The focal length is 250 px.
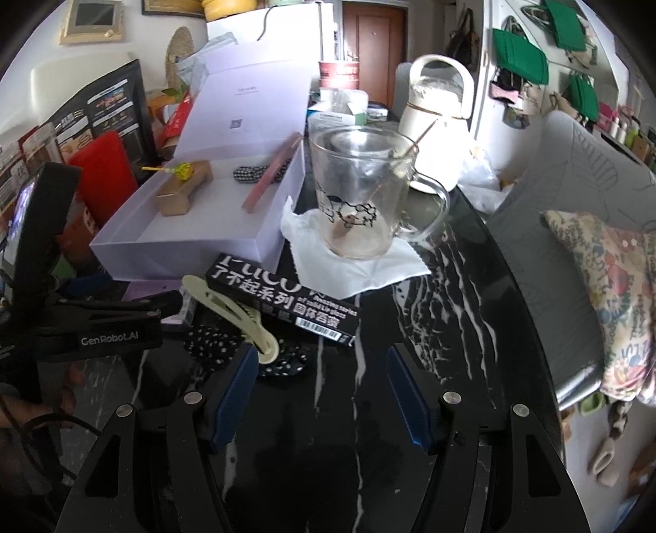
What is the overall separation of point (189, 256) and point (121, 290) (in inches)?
5.02

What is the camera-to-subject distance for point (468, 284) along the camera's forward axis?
0.216m

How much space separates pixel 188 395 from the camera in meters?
0.073

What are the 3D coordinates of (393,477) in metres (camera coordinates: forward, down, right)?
(0.119, 0.125, 0.045)

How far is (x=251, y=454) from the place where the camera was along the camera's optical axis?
13.1cm

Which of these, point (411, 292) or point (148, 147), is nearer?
point (411, 292)

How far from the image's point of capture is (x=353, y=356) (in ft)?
0.581

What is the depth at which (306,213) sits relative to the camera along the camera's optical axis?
286 millimetres

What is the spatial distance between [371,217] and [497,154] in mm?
2089

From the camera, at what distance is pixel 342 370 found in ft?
0.560

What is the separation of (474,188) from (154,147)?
5.966 ft

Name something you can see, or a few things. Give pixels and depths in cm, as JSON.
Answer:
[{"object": "dark marble table", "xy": [472, 328], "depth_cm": 18.6}, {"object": "black carton", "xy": [283, 301], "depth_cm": 17.3}, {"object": "cream hair clip", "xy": [234, 314], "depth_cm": 18.3}]

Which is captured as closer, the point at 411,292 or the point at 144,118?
the point at 411,292

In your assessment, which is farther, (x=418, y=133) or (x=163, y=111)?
(x=163, y=111)

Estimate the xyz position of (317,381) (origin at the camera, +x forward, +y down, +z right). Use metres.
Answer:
(0.166, 0.071, -0.004)

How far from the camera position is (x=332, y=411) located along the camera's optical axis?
151 millimetres

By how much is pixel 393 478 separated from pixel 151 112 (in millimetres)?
773

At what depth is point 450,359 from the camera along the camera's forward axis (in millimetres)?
170
